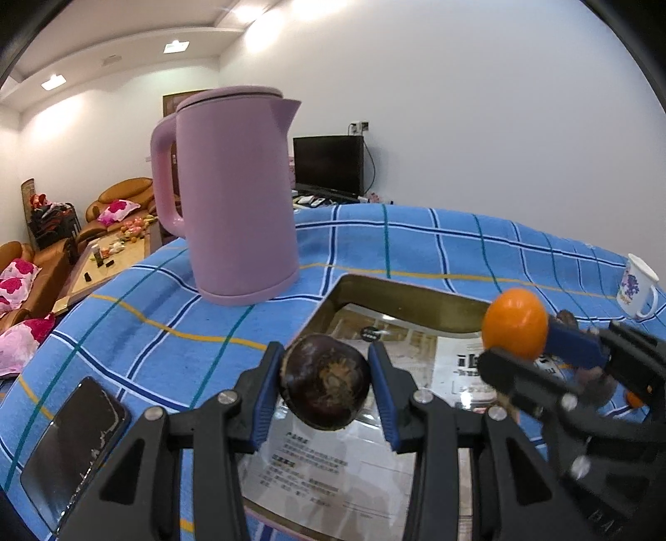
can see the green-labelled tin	0
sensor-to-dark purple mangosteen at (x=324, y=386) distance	9.3 cm
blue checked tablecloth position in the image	(x=416, y=238)
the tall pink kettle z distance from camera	21.6 cm
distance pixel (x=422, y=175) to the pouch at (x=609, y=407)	not in view
